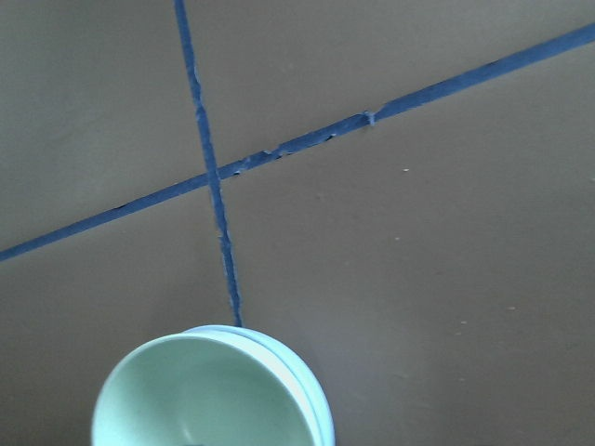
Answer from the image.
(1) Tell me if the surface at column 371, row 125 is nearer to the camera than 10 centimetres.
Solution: nope
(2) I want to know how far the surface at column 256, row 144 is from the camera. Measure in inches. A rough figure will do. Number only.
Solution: 13
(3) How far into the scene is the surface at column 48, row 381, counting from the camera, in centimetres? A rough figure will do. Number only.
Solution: 39
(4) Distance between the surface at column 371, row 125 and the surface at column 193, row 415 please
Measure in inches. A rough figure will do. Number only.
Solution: 9
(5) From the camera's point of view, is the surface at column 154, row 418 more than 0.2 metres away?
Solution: yep
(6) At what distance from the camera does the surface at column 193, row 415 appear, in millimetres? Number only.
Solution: 297
